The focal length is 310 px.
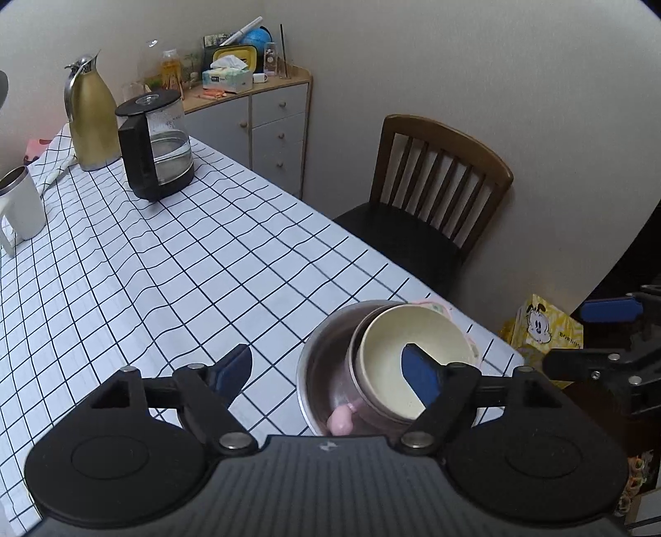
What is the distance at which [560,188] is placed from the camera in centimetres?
68.7

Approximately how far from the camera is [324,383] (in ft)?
0.972

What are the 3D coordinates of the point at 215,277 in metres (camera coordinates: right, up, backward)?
(-0.157, -0.006, -0.411)

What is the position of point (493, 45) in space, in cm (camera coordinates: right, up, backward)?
(45.6, 62.7, -57.9)

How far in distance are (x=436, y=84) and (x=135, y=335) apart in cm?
99.1

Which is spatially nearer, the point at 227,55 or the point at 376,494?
the point at 376,494

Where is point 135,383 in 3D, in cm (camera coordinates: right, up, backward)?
(-6.0, -3.4, -7.8)

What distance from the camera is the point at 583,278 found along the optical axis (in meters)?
0.760

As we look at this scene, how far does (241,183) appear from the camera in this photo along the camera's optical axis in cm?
56.0

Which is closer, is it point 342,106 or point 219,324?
point 219,324

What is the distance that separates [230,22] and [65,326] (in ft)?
4.165

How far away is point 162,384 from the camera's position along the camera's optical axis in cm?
8.4

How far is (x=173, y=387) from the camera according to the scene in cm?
8.4

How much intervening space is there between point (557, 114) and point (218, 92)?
103.6cm

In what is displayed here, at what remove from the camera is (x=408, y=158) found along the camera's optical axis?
0.989 meters

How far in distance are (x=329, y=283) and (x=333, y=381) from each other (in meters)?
0.158

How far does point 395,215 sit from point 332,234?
648mm

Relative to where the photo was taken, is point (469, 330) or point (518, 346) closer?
point (469, 330)

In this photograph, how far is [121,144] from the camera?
1.198 ft

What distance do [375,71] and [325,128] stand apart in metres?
0.355

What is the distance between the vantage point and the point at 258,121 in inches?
39.82

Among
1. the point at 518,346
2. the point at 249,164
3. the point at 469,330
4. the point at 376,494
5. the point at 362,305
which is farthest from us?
the point at 249,164

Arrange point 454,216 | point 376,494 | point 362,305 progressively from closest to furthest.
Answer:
point 376,494 → point 362,305 → point 454,216
